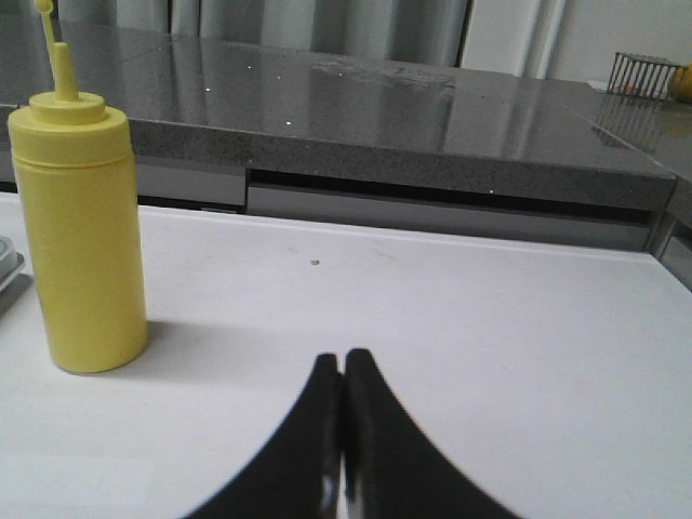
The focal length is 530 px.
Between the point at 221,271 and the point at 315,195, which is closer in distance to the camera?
the point at 221,271

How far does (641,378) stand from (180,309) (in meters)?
0.357

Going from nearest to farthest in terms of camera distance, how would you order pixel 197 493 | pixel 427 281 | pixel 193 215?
pixel 197 493
pixel 427 281
pixel 193 215

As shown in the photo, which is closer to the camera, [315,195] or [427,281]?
[427,281]

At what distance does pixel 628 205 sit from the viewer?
573mm

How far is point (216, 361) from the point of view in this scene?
0.372 m

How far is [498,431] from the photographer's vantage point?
1.119 feet

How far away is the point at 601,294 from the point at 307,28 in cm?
81.5

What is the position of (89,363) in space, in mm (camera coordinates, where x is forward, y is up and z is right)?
(343, -75, -162)

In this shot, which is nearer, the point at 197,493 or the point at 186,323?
the point at 197,493

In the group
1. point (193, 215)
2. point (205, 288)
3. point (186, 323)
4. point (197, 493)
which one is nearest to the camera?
point (197, 493)

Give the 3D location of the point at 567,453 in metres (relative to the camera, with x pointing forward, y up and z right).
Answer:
(0.331, -0.127, 0.138)

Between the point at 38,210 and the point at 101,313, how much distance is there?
0.072 metres

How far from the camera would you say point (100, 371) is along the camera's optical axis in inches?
13.70

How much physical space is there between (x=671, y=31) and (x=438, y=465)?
4.219 ft

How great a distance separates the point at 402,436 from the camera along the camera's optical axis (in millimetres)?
80

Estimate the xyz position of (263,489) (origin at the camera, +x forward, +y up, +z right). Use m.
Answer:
(0.067, -0.030, -0.010)

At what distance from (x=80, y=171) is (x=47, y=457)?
0.509 feet

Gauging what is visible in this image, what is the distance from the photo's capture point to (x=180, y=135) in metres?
0.540

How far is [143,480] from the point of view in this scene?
0.283 meters

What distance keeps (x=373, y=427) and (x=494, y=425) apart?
0.293m

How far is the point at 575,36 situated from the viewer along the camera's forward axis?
107.9 cm

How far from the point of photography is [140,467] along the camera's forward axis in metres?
0.291
